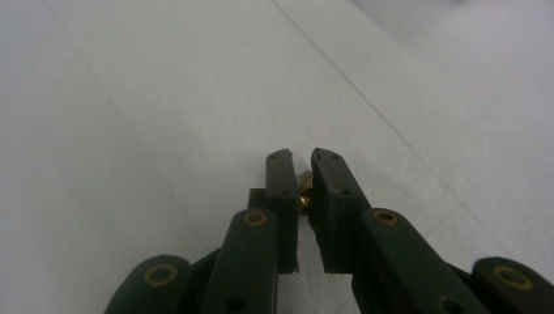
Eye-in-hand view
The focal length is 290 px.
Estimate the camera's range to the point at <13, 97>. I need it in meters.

0.137m

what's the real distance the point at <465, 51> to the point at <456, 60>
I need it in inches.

0.3in

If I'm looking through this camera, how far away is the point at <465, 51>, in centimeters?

13.0cm

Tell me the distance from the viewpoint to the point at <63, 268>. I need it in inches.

4.6in

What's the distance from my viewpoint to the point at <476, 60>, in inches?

5.1in

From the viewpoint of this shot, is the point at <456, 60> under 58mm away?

no

